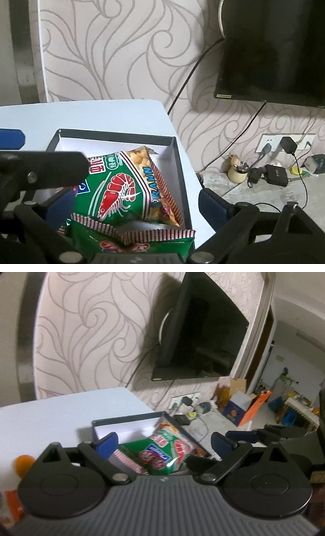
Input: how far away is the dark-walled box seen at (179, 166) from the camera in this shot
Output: 0.273 m
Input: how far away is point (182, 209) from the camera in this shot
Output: 0.226 m
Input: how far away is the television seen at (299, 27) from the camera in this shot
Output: 0.484 m
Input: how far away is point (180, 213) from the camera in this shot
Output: 0.223 m
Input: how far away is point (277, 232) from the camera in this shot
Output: 0.068 m
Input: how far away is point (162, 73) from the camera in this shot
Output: 0.598 m
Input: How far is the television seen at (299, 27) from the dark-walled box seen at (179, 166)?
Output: 0.537 m
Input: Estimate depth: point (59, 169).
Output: 0.107 m
